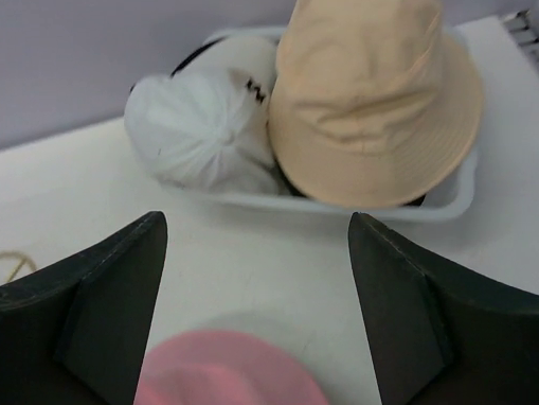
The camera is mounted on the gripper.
the white cap @ (194, 123), width
Reply in plain English. 0.158 m, roughly.
How far from the camera would you say the white cap @ (194, 123) is? Reply in plain English. The depth is 0.423 m.
Give the 3D distance separating the pink hat @ (201, 374) and the white cap @ (194, 123). Reply in plain English. 0.229 m or so.
The tan hat @ (376, 109) — depth? Reply in plain English. Estimated at 0.373 m.
